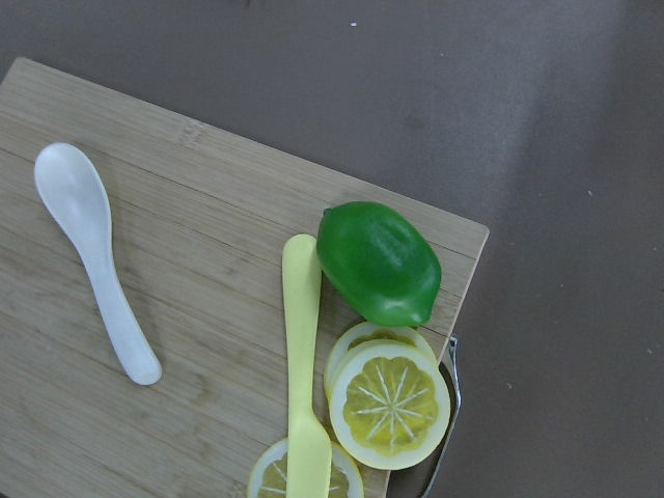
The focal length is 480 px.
Which object, pixel <392, 62> or pixel <378, 277>, has more distance to the camera?
Answer: Pixel <392, 62>.
For this image, determine the depth of pixel <296, 50>.
Answer: 12.6in.
Which lies at a shorter distance from the camera: pixel <610, 337> or pixel <22, 169>?
Answer: Pixel <610, 337>.
Pixel <605, 83> from pixel <296, 50>, distance?
Answer: 7.7in.
What is the true 3D distance from pixel <392, 62> to pixel <610, 337>?
Answer: 8.2in.
